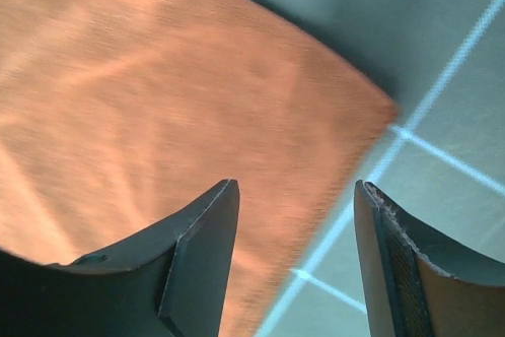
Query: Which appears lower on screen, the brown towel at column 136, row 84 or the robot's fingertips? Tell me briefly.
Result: In the image, the robot's fingertips appear lower than the brown towel at column 136, row 84.
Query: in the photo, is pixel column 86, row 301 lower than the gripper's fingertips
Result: Yes.
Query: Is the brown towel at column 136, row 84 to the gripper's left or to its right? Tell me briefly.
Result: Left, judging by the image.
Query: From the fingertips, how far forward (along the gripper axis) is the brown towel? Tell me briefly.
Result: Still 78 mm.
